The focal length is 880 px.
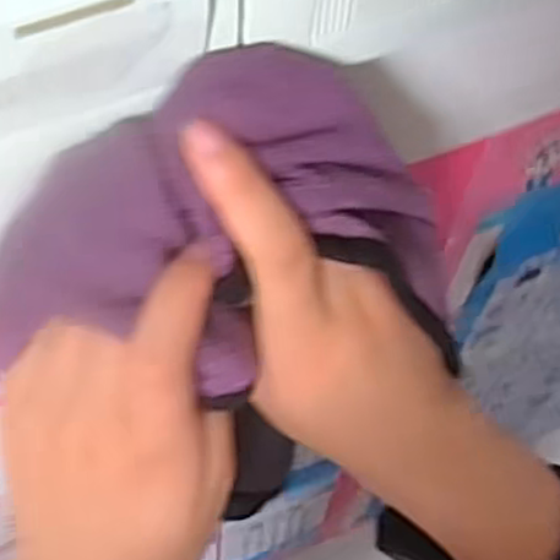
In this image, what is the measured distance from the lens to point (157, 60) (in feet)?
0.72

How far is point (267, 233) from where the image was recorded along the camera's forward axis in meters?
0.24

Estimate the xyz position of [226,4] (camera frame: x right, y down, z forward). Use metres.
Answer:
(-0.014, -0.069, 0.215)

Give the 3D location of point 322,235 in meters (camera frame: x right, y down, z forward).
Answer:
(0.012, -0.013, 0.252)

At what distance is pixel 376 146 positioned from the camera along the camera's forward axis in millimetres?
269

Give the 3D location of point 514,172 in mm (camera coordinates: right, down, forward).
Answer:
(111, -52, 427)

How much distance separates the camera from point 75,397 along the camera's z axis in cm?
26.1

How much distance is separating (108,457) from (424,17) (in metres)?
0.16

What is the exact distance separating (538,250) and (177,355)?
1.064 feet

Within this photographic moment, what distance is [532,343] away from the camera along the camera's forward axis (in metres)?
0.66

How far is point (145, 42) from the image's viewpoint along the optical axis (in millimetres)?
208

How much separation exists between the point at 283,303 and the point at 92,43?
0.09 m

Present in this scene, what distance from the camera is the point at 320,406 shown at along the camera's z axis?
29.2 centimetres

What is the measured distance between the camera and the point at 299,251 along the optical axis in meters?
0.25

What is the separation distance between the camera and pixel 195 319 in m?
0.24

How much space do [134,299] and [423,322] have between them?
9.7 centimetres
